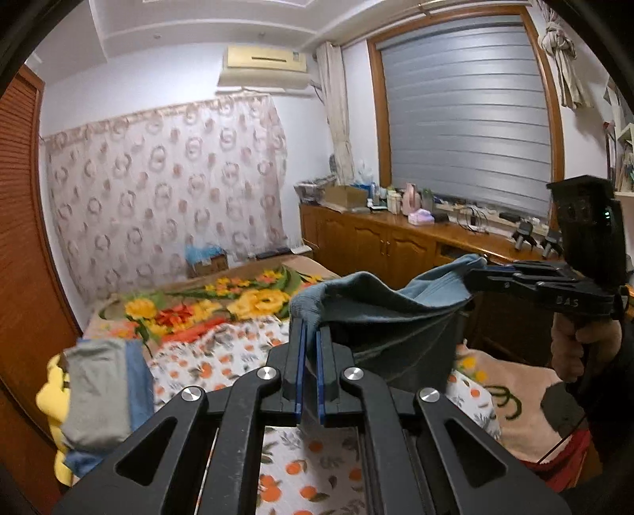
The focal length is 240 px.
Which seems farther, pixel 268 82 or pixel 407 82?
pixel 268 82

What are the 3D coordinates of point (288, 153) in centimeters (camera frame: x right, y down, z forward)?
(-20.4, -106.5, 212.8)

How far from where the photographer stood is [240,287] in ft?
4.47

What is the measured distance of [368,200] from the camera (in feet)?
6.30

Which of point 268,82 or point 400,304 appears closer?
point 400,304

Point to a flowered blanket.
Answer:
[222, 300]

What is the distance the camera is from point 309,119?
208.6 centimetres

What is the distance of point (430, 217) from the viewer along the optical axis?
1.43m

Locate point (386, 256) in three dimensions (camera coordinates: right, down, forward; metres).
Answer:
(0.522, -0.074, 1.603)

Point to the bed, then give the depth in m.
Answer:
[237, 356], 0.473 m

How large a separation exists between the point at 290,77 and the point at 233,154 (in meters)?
0.87

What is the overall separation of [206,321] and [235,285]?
0.38m

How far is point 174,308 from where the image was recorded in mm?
1142

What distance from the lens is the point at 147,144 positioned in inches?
58.33

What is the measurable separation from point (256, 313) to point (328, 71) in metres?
2.12

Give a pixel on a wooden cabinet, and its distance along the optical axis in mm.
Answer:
(377,241), 1652 mm

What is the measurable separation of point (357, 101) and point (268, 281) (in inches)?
69.33

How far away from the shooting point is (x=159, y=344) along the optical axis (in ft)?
2.81

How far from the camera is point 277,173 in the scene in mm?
2141

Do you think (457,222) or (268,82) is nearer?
(457,222)
